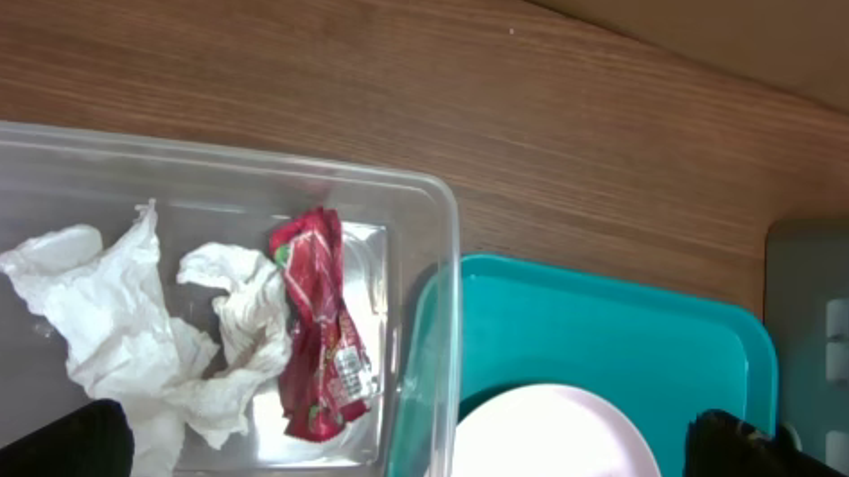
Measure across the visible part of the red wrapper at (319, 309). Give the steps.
True size ≈ 13.3 cm
Edges: (313, 210), (329, 438)
Size in pixels = √((329 − 313)² + (438 − 210)²) = 229 px
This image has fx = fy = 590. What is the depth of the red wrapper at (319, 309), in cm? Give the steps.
Distance = focal length × true size / size in pixels = 590 × 13.3 / 229 = 34.3 cm
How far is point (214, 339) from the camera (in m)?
0.35
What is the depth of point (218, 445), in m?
0.33
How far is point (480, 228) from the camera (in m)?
0.43
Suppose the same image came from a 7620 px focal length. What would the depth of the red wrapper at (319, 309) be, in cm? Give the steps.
Distance = focal length × true size / size in pixels = 7620 × 13.3 / 229 = 442.6 cm
